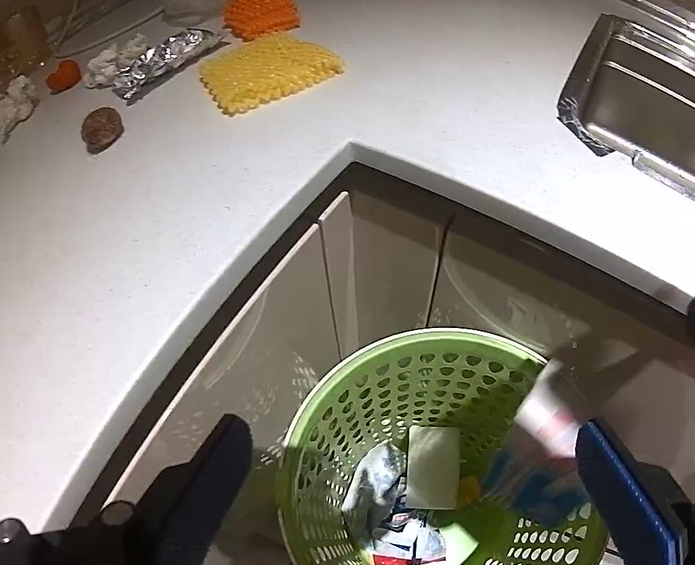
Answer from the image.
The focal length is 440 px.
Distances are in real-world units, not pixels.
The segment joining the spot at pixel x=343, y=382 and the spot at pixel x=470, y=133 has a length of 213 mm.
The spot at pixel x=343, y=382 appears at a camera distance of 351 mm.
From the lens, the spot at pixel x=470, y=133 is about 277 mm away.
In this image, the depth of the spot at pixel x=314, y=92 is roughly 314 mm.
